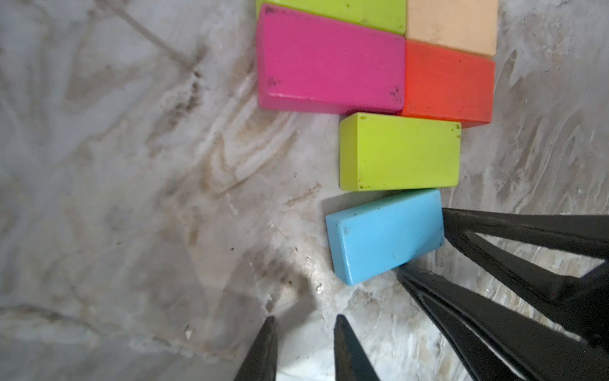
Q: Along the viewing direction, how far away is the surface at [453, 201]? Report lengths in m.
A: Its depth is about 0.133 m.
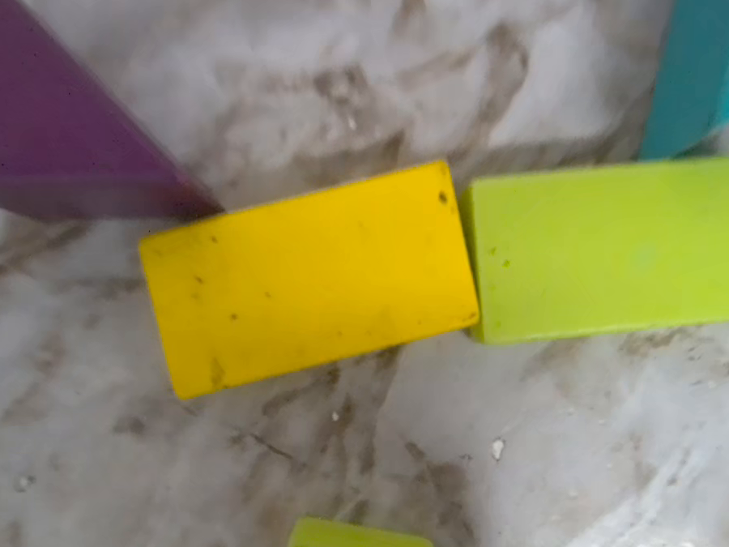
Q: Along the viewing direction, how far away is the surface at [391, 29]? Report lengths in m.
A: Its depth is about 0.122 m.
